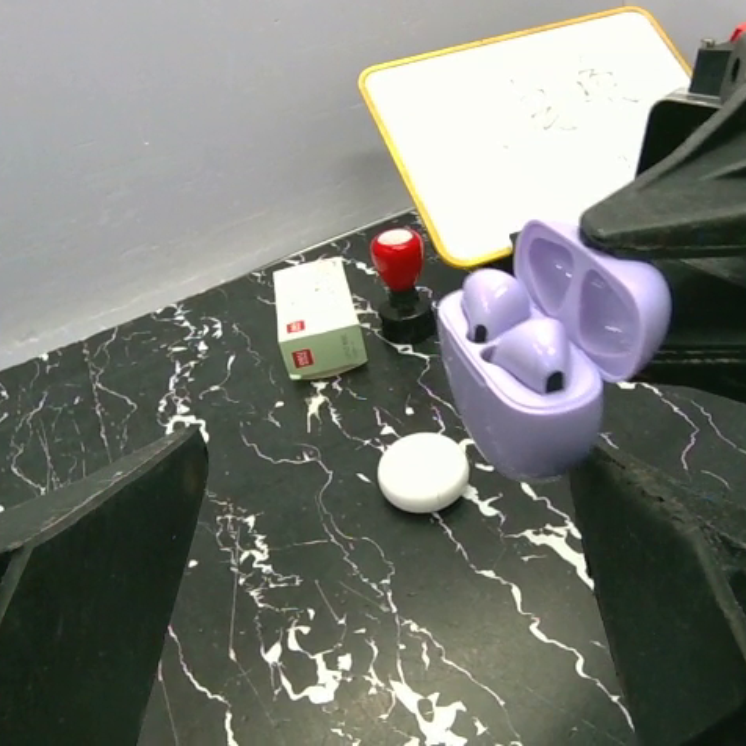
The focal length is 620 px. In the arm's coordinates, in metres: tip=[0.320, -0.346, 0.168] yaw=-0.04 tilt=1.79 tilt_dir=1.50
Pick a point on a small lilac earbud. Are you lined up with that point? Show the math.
Small lilac earbud: at (494, 300)
Going straight down, the gripper lands at: (438, 731)
Offset right in the image ≈ 0.029 m
Offset up in the image ≈ 0.004 m
Image right, in the arm's axes = (cos(yaw), sin(yaw)) = (cos(-0.04), sin(-0.04)) = (0.999, -0.040)
Image up, in the arm's axes = (-sin(yaw), cos(yaw)) = (0.040, 0.999)
Move = offset right × image right + offset up × image up = 0.029 × (0.999, -0.040) + 0.004 × (0.040, 0.999) = (0.029, 0.003) m
Goal = tip + move = (0.320, -0.346) + (0.029, 0.003) = (0.349, -0.343) m
Distance to move = √(0.029² + 0.003²) = 0.029 m
Lined up (within 0.02 m)? 0.029 ≥ 0.02, so no
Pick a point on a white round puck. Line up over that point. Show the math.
White round puck: at (425, 467)
Going straight down, the gripper lands at: (438, 731)
Offset right in the image ≈ 0.002 m
Offset up in the image ≈ 0.124 m
Image right, in the arm's axes = (cos(yaw), sin(yaw)) = (cos(-0.04), sin(-0.04)) = (0.999, -0.040)
Image up, in the arm's axes = (-sin(yaw), cos(yaw)) = (0.040, 0.999)
Move = offset right × image right + offset up × image up = 0.002 × (0.999, -0.040) + 0.124 × (0.040, 0.999) = (0.007, 0.124) m
Goal = tip + move = (0.320, -0.346) + (0.007, 0.124) = (0.327, -0.222) m
Distance to move = √(0.007² + 0.124²) = 0.124 m
Lined up to begin with (within 0.02 m)? 0.124 ≥ 0.02, so no
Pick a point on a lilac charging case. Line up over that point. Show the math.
Lilac charging case: at (610, 303)
Going straight down, the gripper lands at: (438, 731)
Offset right in the image ≈ 0.049 m
Offset up in the image ≈ -0.007 m (as if seen from straight overhead; perspective puts the point's pixel above the landing spot)
Image right, in the arm's axes = (cos(yaw), sin(yaw)) = (cos(-0.04), sin(-0.04)) = (0.999, -0.040)
Image up, in the arm's axes = (-sin(yaw), cos(yaw)) = (0.040, 0.999)
Move = offset right × image right + offset up × image up = 0.049 × (0.999, -0.040) + (-0.007) × (0.040, 0.999) = (0.049, -0.009) m
Goal = tip + move = (0.320, -0.346) + (0.049, -0.009) = (0.369, -0.355) m
Distance to move = √(0.049² + (-0.009)²) = 0.050 m
Lined up to begin with (within 0.02 m)? 0.050 ≥ 0.02, so no
